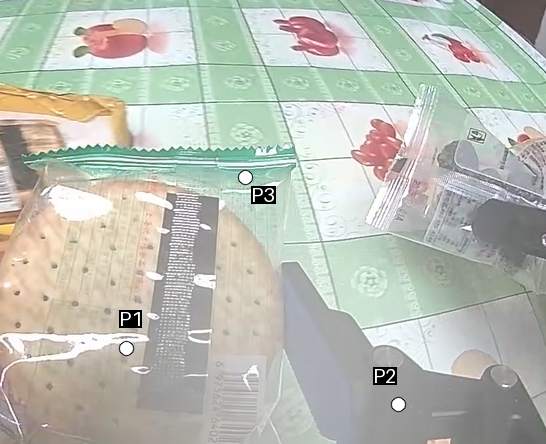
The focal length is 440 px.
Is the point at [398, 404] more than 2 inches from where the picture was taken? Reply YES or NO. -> YES
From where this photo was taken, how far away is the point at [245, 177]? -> 5.3 inches from the camera.
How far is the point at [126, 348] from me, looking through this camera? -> Maybe 3.7 inches.
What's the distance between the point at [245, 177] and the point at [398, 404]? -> About 3.3 inches.
